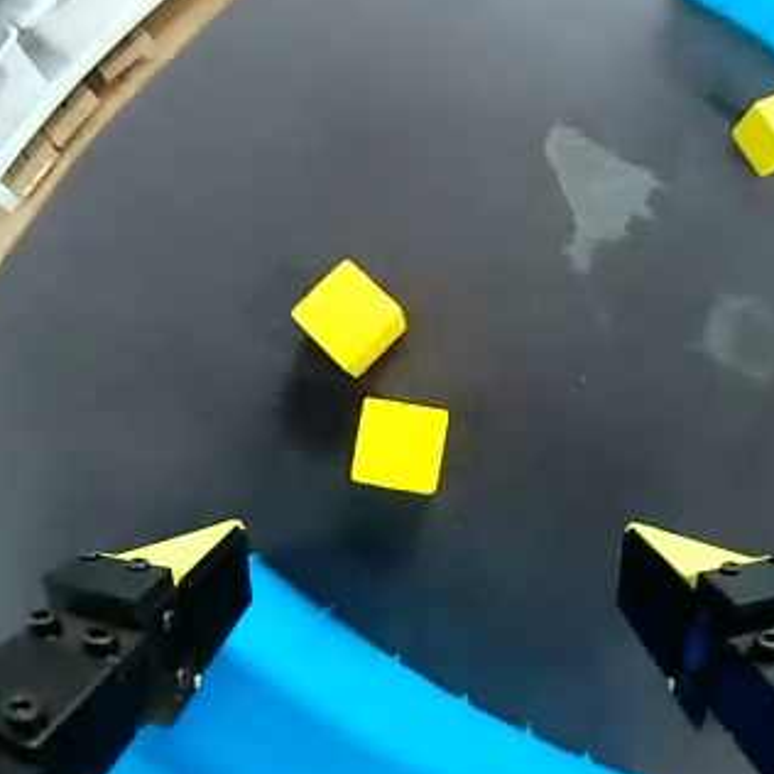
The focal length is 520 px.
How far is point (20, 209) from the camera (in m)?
1.04
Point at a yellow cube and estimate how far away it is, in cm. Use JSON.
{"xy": [351, 319], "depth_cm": 18.6}
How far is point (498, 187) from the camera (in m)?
0.23
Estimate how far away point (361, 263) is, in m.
0.22
